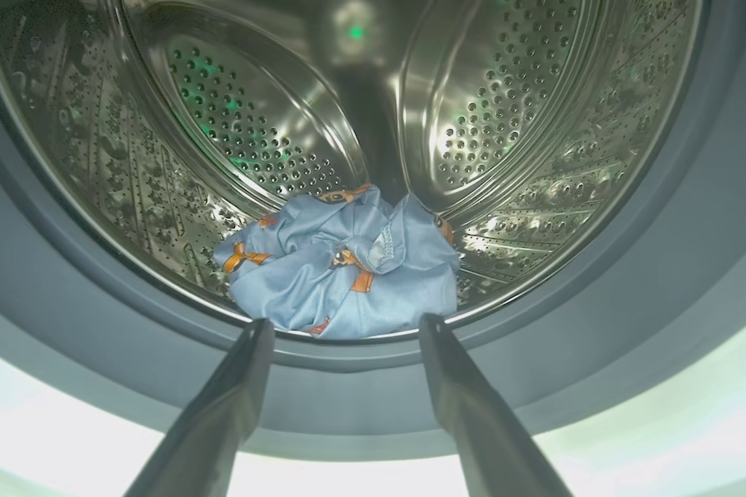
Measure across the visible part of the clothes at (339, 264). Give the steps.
Actual size ≈ 15.4 cm
Edges: (229, 281), (453, 247)
Size in pixels = √((453 - 229)² + (281 - 247)²) = 227 px
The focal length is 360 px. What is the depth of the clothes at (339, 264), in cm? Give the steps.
Depth = focal length · actual size / size in pixels = 360 · 15.4 / 227 = 24.4 cm
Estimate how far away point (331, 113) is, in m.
0.405
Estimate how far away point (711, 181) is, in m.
0.113
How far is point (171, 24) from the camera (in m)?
0.328
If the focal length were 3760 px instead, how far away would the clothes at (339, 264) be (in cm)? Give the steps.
Depth = focal length · actual size / size in pixels = 3760 · 15.4 / 227 = 255.1 cm
